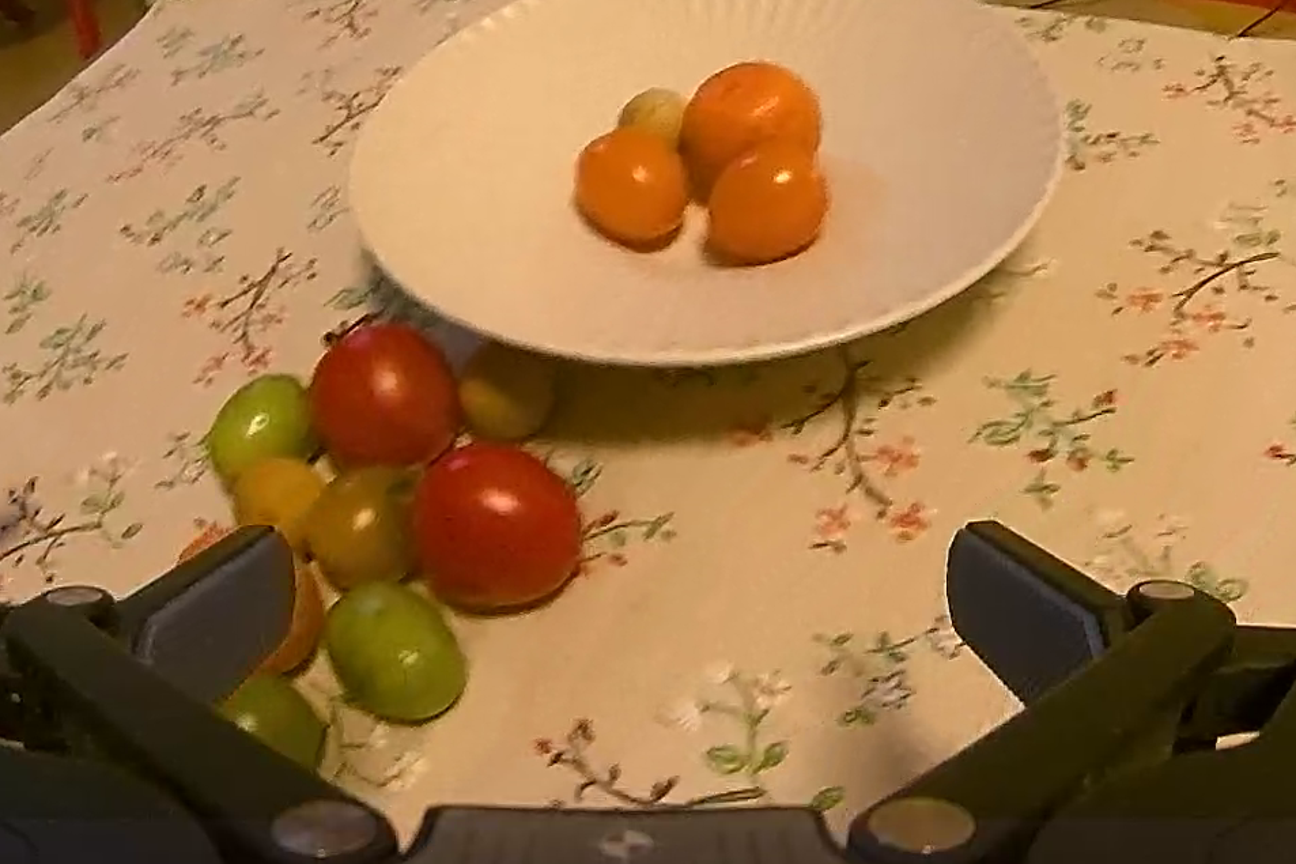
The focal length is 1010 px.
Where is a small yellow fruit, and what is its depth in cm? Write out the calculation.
Pixel: (503, 388)
Endpoints: (458, 393), (555, 393)
Apparent size = 555 − 458 = 97 px
Actual size ≈ 2.4 cm
Distance = focal length × actual size ÷ apparent size = 1010 × 2.4 ÷ 97 = 25.0 cm
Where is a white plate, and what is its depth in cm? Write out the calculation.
Pixel: (941, 117)
Endpoints: (352, 179), (1061, 137)
Apparent size = √((1061 − 352)² + (179 − 137)²) = 710 px
Actual size ≈ 20.1 cm
Distance = focal length × actual size ÷ apparent size = 1010 × 20.1 ÷ 710 = 28.6 cm
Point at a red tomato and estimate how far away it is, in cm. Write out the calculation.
Pixel: (495, 523)
Endpoints: (412, 526), (580, 526)
Apparent size = 580 − 412 = 168 px
Actual size ≈ 3.7 cm
Distance = focal length × actual size ÷ apparent size = 1010 × 3.7 ÷ 168 = 22.2 cm
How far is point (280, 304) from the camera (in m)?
0.318
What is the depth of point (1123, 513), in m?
0.206
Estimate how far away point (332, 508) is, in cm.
22.6
